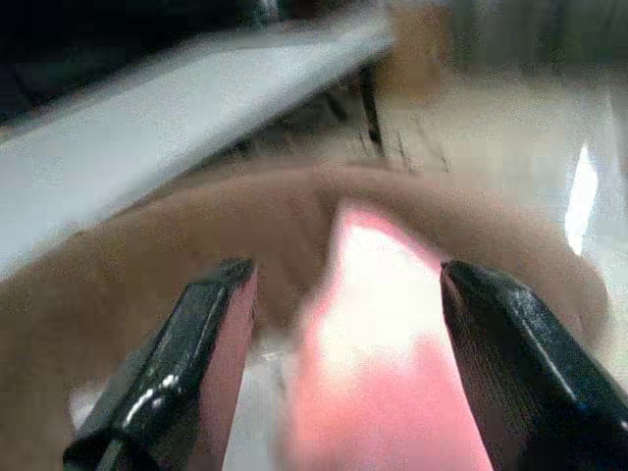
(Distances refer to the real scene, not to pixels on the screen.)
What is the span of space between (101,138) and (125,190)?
0.32 m

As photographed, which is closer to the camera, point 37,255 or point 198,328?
point 198,328

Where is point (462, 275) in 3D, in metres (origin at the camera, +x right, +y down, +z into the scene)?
(0.034, 0.009, 0.093)

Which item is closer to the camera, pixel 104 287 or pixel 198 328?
pixel 198 328

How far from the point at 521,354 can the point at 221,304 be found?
0.05m

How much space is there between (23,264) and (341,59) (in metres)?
0.73

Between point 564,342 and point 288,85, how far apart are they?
845 mm

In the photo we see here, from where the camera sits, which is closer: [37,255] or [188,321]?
[188,321]

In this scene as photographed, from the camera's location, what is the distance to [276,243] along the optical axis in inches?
19.90

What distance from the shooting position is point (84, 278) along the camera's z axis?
1.463ft

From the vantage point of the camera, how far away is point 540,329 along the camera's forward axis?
0.221 feet

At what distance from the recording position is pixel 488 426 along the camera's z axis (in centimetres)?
7.9

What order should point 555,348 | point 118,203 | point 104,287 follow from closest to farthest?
point 555,348 < point 104,287 < point 118,203

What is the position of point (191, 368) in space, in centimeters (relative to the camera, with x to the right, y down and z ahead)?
(-1.9, 2.0, 6.1)

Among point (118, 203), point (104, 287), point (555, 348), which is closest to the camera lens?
point (555, 348)

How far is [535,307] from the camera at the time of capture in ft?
0.24

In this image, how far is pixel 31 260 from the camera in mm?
489

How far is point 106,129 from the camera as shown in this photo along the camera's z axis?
2.913 feet

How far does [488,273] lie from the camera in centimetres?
8.8

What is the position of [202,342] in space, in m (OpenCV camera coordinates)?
(-0.018, 0.017, 0.065)

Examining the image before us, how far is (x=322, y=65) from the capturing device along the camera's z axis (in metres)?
0.91

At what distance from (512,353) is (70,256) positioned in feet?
1.70
